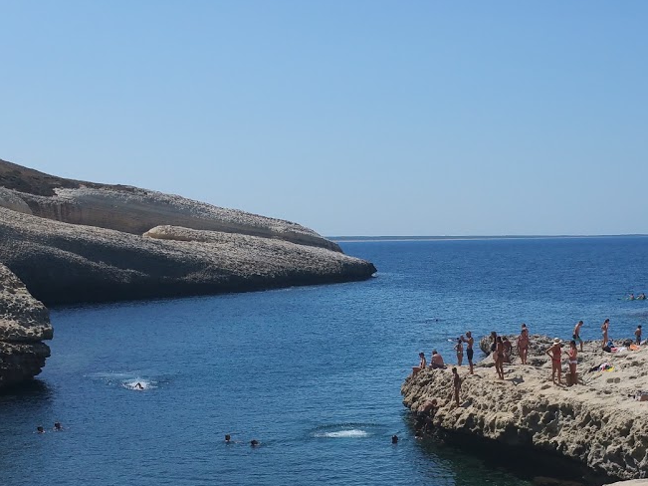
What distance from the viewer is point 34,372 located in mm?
45542

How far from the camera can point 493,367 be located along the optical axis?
1330 inches

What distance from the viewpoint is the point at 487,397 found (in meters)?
29.7

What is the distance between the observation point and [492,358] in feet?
118

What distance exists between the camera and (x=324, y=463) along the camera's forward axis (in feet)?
94.8

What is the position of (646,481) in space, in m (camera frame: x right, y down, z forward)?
(6.50, 4.81, 18.16)

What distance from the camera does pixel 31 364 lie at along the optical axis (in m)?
45.4

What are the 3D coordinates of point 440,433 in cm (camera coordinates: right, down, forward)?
(390, 637, 3108)

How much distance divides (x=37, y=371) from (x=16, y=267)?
38072 millimetres

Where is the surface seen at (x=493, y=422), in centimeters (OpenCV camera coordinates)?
(517, 549, 2827)

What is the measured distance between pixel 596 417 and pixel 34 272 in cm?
6680

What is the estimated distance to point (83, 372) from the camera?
161 feet

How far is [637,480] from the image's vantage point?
1940cm

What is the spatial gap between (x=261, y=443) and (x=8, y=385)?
55.2 feet

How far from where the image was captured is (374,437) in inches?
1265
